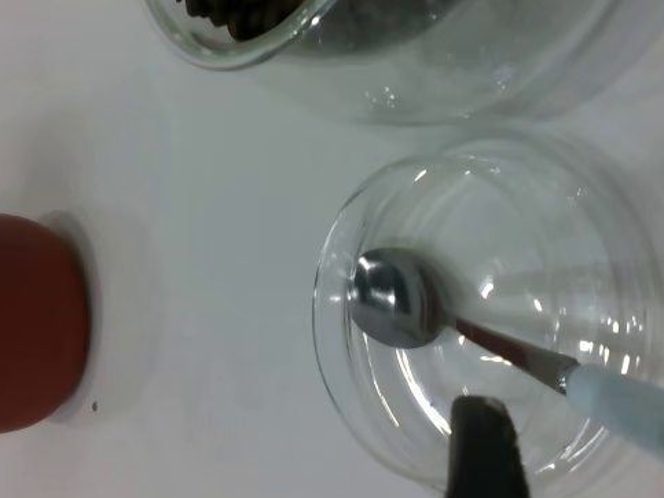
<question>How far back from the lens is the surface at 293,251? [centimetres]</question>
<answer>About 25.4 cm</answer>
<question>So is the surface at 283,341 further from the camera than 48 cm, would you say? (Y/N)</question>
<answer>N</answer>
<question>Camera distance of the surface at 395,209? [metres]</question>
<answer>About 0.222 m</answer>
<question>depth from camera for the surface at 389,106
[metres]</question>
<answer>About 0.225 m</answer>
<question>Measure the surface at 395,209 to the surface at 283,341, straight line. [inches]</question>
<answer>About 2.4 in</answer>
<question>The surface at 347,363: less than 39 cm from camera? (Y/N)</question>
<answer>Y</answer>
